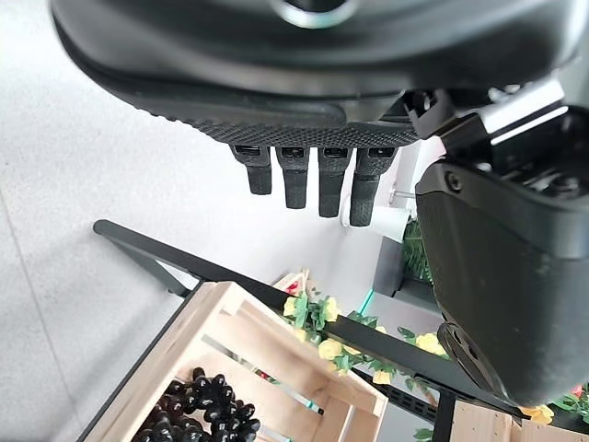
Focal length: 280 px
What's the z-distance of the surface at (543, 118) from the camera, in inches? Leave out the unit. 2.1
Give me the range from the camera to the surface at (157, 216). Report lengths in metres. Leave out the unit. 0.701
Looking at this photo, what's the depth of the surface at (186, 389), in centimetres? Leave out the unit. 38.9
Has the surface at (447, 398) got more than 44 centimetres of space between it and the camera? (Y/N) N
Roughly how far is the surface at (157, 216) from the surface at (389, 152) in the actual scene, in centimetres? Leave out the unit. 71.1
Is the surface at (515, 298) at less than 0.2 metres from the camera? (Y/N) Y
